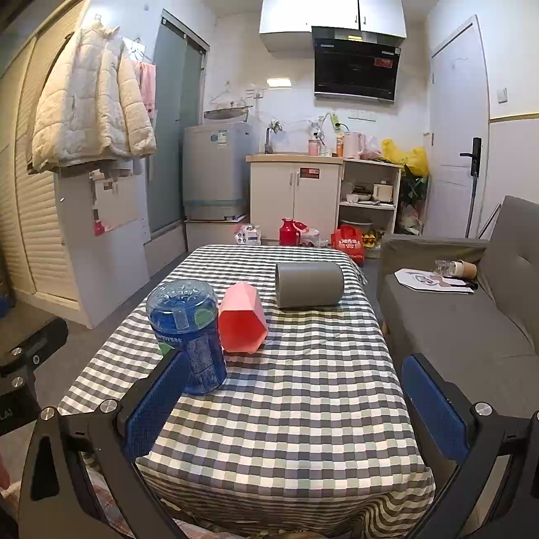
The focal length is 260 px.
For a two-finger grasp, how wide is the grey cylinder? Report lengths in millimetres. Digits only.
68
Where along the depth axis is the grey cylinder, counting from the camera? Report lengths in millimetres. Digits only.
372
